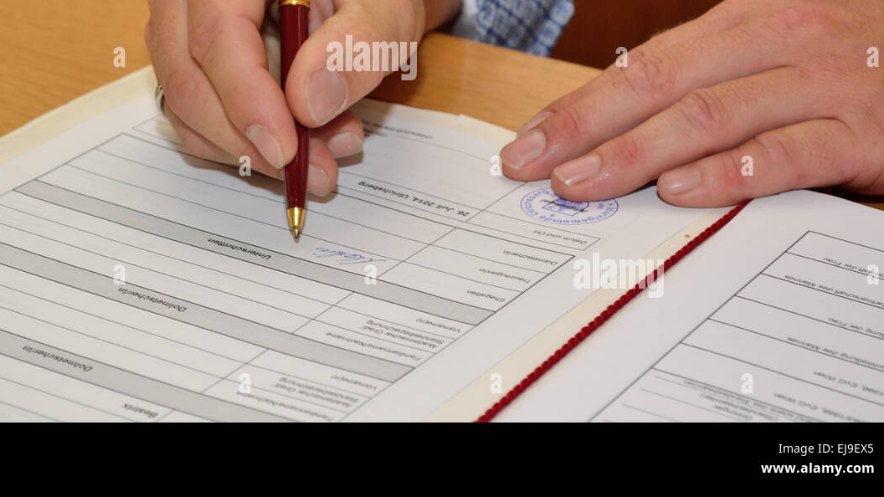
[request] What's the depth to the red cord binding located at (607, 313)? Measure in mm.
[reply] 488mm.
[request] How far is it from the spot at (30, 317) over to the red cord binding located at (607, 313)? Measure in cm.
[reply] 16.8cm.
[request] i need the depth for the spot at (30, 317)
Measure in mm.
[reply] 493mm.
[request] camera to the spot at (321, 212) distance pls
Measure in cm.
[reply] 54.9cm.
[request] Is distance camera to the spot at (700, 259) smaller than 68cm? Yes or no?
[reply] Yes.
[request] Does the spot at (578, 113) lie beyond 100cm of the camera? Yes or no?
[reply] No.
